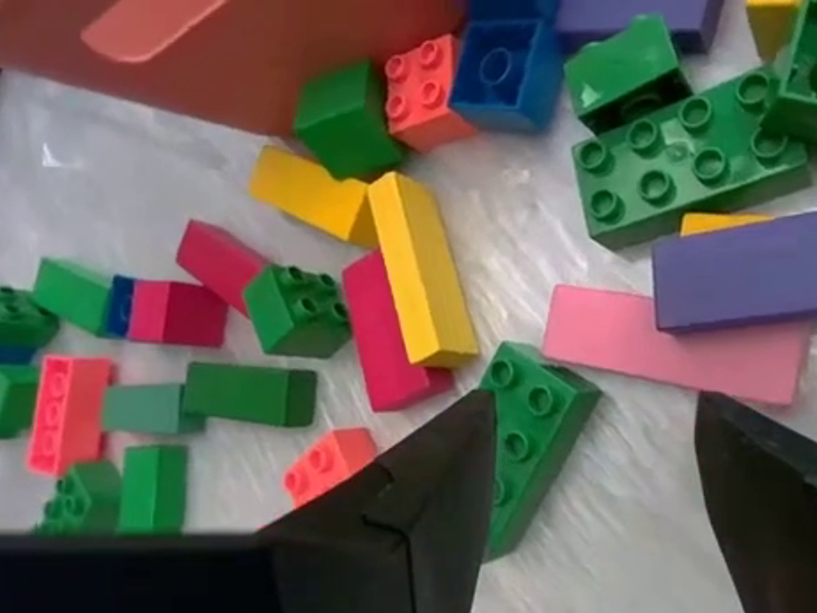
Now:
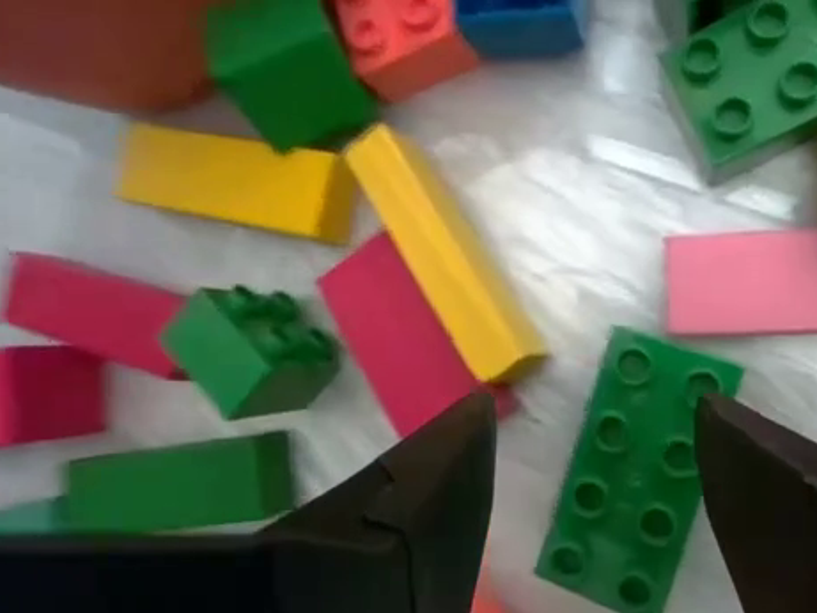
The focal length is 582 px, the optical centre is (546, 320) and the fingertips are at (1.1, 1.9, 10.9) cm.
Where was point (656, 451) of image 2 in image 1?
[504, 437]
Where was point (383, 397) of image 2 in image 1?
[363, 362]
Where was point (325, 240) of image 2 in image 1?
[357, 244]
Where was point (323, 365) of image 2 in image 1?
[341, 331]
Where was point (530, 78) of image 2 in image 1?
[511, 147]
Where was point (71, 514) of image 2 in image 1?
[186, 397]
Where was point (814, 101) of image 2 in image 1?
[665, 200]
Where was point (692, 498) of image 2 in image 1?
[521, 475]
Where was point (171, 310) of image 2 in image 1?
[252, 276]
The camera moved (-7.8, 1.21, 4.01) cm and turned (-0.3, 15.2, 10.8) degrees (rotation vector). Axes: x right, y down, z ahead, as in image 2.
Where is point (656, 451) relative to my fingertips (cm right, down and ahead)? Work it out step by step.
Same point in image 1: (504, 437)
Lens distortion: small
With the camera's turn undone = (504, 437) rotated by (0.3, -15.2, -10.8) degrees = (367, 461)
Parallax in x = 367 - 656 = -289 px
Pixels from centre = 367 - 546 = -179 px
Depth = (focal length * move right - pixels from centre * move ahead) / parallax = (582 * (-7.8) - (-179) * 4.01) / (-289) = (-4539.6 - (-717.79)) / (-289) = -3821.81 / (-289) = 13.2 cm
Right of the camera = (x - centre x) * depth / focal length = (656 - 546) * 13.2 / 582 = 2.5 cm
Down from the camera = (y - centre y) * depth / focal length = (451 - 320) * 13.2 / 582 = 3.0 cm
Offset = (right, down, depth) - fingertips = (2.5, 3.0, 13.2) - (1.1, 1.9, 10.9) = (1.4, 1.1, 2.3) cm
Between the fingers? no
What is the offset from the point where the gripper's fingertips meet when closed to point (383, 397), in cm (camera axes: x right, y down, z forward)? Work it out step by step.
Same point in image 1: (363, 362)
Lens distortion: small
With the camera's turn undone = (363, 362) rotated by (0.3, -15.2, -10.8) degrees = (187, 418)
Parallax in x = 187 - 383 = -196 px
Pixels from centre = 187 - 546 = -359 px
Depth = (focal length * move right - pixels from centre * move ahead) / parallax = (582 * (-7.8) - (-359) * 4.01) / (-196) = (-4539.6 - (-1439.59)) / (-196) = -3100.01 / (-196) = 15.8 cm
Right of the camera = (x - centre x) * depth / focal length = (383 - 546) * 15.8 / 582 = -4.4 cm
Down from the camera = (y - centre y) * depth / focal length = (397 - 320) * 15.8 / 582 = 2.1 cm
Offset = (right, down, depth) - fingertips = (-4.4, 2.1, 15.8) - (1.1, 1.9, 10.9) = (-5.5, 0.2, 4.9) cm
Between the fingers? no
